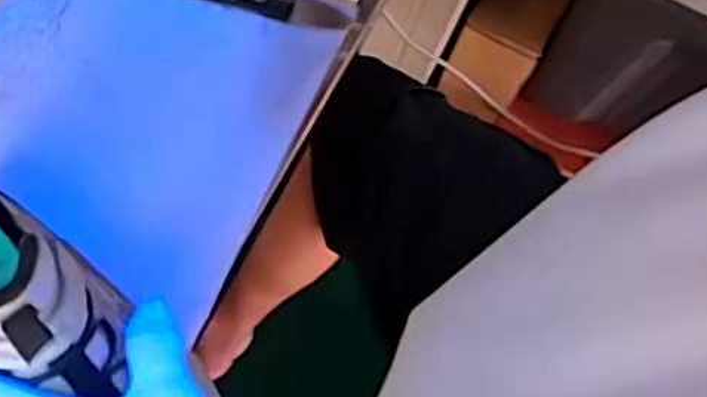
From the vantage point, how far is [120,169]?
1.752 ft

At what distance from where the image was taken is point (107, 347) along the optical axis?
16.91 inches

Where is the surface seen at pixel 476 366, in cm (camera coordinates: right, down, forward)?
(5.0, 7.0, 37.9)

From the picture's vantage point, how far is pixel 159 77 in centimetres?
55.7

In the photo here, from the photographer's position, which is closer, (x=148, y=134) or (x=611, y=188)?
(x=611, y=188)

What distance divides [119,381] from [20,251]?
9.0 centimetres

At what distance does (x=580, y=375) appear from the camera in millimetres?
313

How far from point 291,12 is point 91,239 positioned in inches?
7.90

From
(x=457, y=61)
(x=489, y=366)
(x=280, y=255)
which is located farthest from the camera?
(x=457, y=61)

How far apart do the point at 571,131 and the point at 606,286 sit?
957 mm

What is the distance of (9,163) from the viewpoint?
52.3 centimetres

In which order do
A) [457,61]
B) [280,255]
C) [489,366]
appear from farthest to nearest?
[457,61], [280,255], [489,366]

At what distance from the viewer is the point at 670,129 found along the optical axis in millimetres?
336

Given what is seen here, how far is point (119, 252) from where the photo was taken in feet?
1.681

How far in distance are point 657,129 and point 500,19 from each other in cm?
79.2

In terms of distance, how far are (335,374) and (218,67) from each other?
49.5cm

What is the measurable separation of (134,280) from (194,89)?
0.135 meters

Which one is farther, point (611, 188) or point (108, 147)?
point (108, 147)

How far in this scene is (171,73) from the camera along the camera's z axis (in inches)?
21.99

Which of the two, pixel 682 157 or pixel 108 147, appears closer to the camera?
pixel 682 157

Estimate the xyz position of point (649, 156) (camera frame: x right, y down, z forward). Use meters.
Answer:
(0.110, -0.017, 0.338)

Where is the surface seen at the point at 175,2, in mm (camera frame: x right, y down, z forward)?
(-123, -135, 568)

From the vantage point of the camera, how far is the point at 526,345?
347mm
